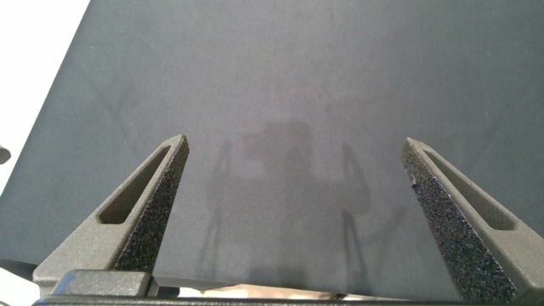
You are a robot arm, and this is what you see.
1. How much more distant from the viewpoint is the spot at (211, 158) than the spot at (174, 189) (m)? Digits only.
0.135
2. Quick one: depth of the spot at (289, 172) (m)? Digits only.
0.239
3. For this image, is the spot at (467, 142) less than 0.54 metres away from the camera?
Yep
